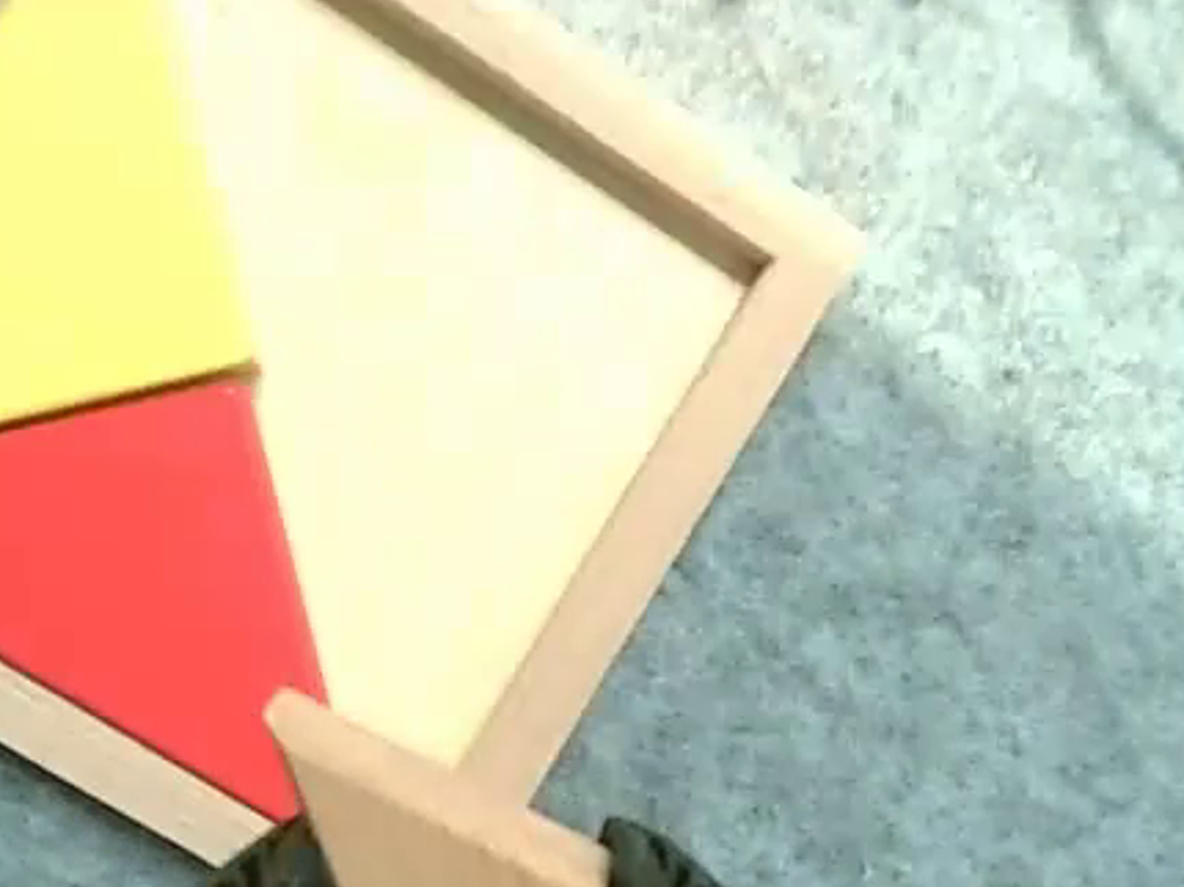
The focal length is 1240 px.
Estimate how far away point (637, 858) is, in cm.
11.6
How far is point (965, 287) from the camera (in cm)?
18.2
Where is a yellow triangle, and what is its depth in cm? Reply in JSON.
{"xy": [45, 271], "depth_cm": 16.3}
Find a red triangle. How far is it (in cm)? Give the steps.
Position in the image: (100, 546)
Edges: (12, 666), (175, 391)
Apparent size = sqrt((175 - 12)^2 + (666 - 391)^2) = 320 px
Physical size ≈ 4.3 cm
Depth = focal length * physical size / apparent size = 1240 * 4.3 / 320 = 16.7 cm
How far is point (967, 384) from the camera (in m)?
0.18
